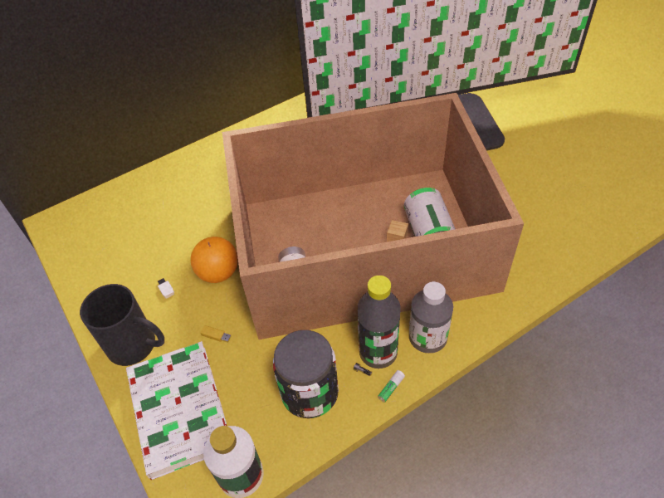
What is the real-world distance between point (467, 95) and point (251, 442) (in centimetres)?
86.0

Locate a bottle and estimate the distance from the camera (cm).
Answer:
(430, 319), 86.3 cm

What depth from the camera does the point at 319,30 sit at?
1004 mm

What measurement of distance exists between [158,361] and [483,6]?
78.4 centimetres

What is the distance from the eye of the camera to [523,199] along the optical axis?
3.654 feet

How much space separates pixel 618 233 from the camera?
41.52 inches

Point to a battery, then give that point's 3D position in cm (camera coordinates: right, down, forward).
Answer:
(391, 386), at (8.6, 19.8, 88.7)

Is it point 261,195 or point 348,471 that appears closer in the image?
point 261,195

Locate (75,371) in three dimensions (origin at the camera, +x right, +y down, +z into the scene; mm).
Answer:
(-791, 378, 1901)

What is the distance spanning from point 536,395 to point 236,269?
111.5 centimetres

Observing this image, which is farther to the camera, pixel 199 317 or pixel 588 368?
pixel 588 368

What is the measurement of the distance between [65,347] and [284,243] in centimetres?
121.1

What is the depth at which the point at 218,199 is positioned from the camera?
1153 mm

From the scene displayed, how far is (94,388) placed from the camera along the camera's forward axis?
6.106ft

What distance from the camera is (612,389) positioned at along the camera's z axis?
177.4 cm

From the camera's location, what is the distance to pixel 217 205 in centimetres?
114.4

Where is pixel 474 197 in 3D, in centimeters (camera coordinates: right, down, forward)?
(23.5, -8.4, 101.4)

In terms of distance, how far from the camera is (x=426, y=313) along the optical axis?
86.3cm

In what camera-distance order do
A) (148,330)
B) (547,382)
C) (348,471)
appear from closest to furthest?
(148,330) < (348,471) < (547,382)
